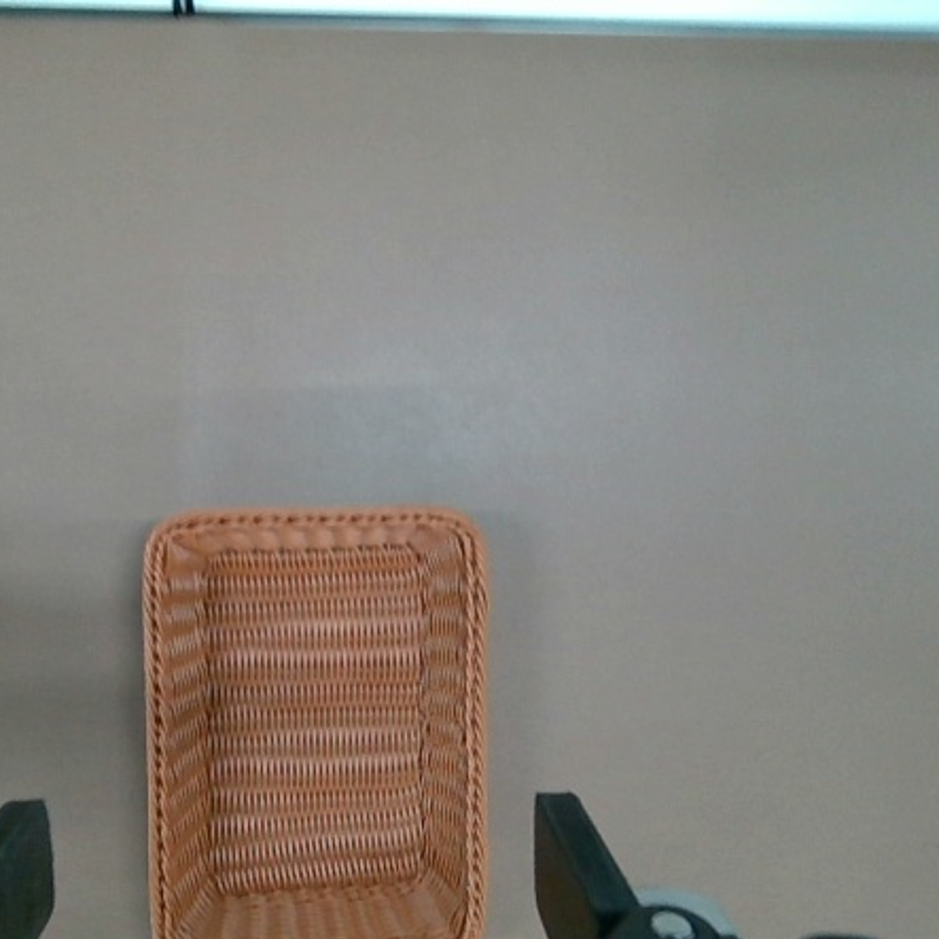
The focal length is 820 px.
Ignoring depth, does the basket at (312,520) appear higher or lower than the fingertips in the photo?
higher
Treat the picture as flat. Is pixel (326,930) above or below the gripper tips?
below
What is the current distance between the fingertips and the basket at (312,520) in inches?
approx. 17.3 inches
